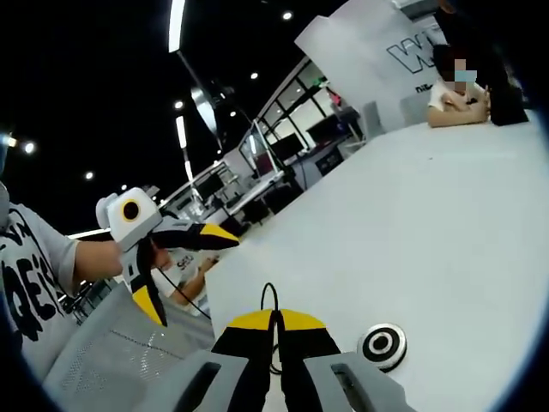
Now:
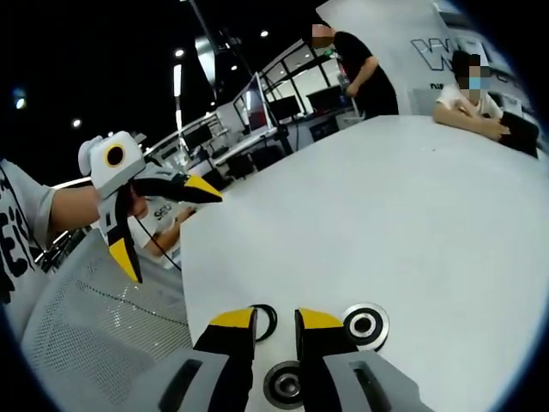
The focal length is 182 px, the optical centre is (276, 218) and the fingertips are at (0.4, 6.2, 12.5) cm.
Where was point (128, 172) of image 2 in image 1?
[145, 225]
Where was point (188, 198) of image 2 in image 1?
[206, 246]
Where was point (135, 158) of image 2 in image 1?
[151, 212]
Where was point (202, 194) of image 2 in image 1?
[218, 240]
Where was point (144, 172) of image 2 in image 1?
[162, 225]
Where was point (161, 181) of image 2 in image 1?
[179, 232]
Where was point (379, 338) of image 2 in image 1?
[396, 355]
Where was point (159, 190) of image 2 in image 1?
[178, 241]
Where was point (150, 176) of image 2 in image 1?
[168, 228]
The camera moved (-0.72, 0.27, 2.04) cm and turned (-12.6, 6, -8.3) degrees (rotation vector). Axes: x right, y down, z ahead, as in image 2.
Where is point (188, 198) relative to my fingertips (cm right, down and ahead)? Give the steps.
Match in image 1: (206, 246)
Lens distortion: small
With the camera's turn undone = (206, 246) rotated by (12.6, -6, 8.3) degrees = (183, 194)
Disparity in x = 183 − 188 = -5 px, too small to triangulate
Depth by eye ≈ 18.6 cm
Right of the camera ≈ -9.9 cm
Down from the camera ≈ -2.2 cm
From the fingertips = (right, down, depth) − fingertips = (-9.9, -2.2, 18.6) − (0.4, 6.2, 12.5) = (-10.3, -8.4, 6.1) cm
Between the fingers? no
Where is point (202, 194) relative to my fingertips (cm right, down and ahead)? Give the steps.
Match in image 1: (218, 240)
Lens distortion: small
With the camera's turn undone = (218, 240) rotated by (12.6, -6, 8.3) degrees = (196, 190)
Disparity in x = 196 − 202 = -6 px, too small to triangulate
Depth by eye ≈ 18.1 cm
Right of the camera ≈ -7.9 cm
Down from the camera ≈ -2.6 cm
From the fingertips = (right, down, depth) − fingertips = (-7.9, -2.6, 18.1) − (0.4, 6.2, 12.5) = (-8.3, -8.8, 5.6) cm
Between the fingers? no
